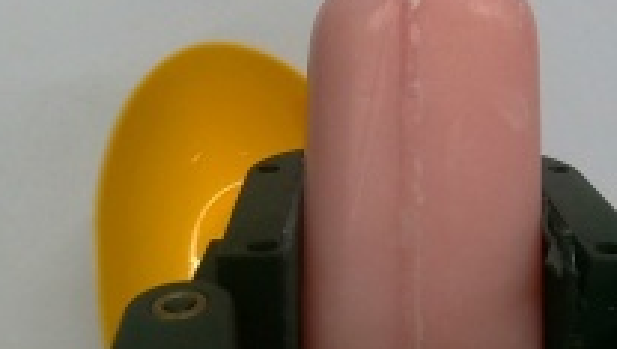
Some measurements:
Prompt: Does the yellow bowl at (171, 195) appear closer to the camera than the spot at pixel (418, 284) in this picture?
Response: no

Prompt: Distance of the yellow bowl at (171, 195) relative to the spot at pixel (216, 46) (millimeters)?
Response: roughly 42 mm

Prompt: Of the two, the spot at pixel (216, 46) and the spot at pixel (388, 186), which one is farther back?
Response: the spot at pixel (216, 46)

